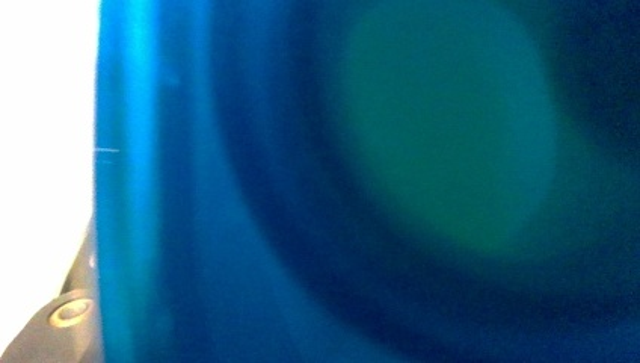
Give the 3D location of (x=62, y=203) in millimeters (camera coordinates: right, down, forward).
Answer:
(-161, 13, 203)

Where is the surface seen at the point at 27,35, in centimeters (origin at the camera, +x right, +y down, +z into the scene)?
(-21.0, -10.5, 23.4)

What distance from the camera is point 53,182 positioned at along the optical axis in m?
0.206

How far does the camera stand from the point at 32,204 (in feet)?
0.666

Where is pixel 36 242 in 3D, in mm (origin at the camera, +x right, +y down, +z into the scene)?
(-171, 37, 197)

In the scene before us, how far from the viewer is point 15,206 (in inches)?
7.98

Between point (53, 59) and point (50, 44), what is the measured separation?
0.013 m

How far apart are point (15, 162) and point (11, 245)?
54 mm

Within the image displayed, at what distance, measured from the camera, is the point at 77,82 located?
22.5 centimetres

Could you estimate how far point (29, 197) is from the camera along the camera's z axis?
0.204 m

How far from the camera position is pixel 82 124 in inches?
8.54

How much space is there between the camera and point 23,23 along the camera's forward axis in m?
0.237

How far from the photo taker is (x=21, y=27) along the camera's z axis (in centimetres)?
23.6

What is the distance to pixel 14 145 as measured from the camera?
0.213m

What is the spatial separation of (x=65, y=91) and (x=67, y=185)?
0.223ft
